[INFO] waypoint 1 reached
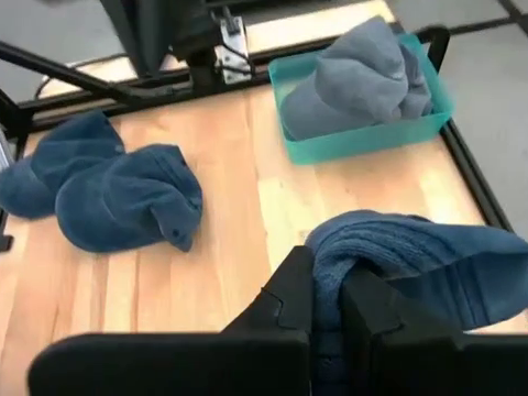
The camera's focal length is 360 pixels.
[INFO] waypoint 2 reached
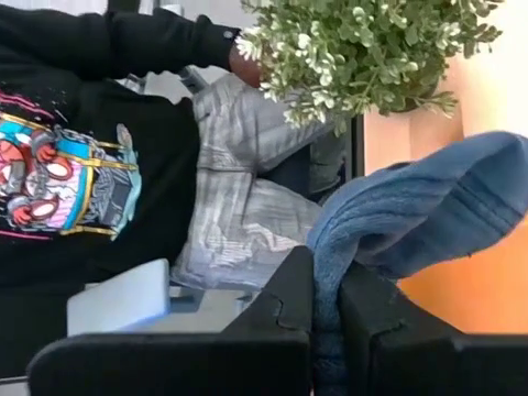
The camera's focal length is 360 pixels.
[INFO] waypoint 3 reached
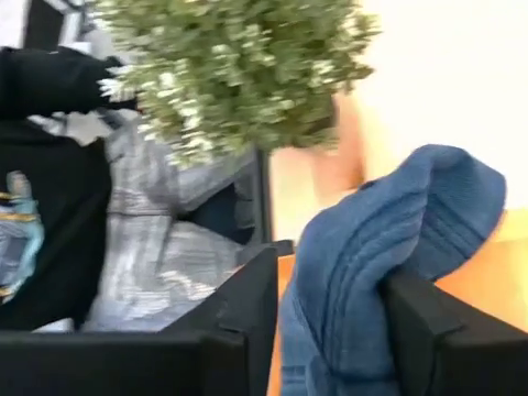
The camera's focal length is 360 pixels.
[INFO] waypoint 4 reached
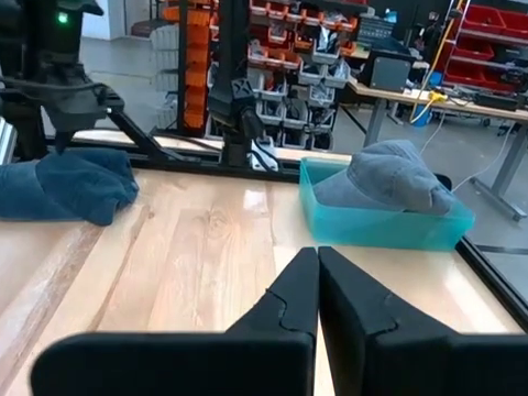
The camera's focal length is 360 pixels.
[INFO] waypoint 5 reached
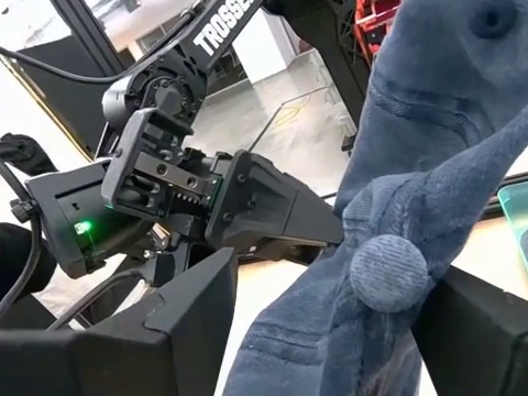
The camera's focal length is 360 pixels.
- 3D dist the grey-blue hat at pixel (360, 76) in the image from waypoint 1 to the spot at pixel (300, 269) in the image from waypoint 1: 432 millimetres
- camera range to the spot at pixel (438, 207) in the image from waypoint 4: 501 millimetres
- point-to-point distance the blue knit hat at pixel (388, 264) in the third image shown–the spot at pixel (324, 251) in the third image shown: 16 millimetres
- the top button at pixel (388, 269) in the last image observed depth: 69 millimetres
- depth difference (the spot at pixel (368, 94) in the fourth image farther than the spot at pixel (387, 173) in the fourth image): 1653 millimetres
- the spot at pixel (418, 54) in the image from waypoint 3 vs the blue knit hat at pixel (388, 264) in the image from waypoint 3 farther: the spot at pixel (418, 54) in the image from waypoint 3
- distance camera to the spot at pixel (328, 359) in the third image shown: 84 millimetres
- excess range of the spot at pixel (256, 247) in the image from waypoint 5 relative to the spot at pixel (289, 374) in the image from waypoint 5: 147 millimetres
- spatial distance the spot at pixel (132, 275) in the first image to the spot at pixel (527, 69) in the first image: 2027 millimetres
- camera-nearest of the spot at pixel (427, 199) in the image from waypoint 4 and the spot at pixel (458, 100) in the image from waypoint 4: the spot at pixel (427, 199) in the image from waypoint 4
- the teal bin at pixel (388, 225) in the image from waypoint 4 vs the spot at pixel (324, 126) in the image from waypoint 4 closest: the teal bin at pixel (388, 225) in the image from waypoint 4
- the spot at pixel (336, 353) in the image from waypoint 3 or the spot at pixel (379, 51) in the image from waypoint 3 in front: the spot at pixel (336, 353) in the image from waypoint 3
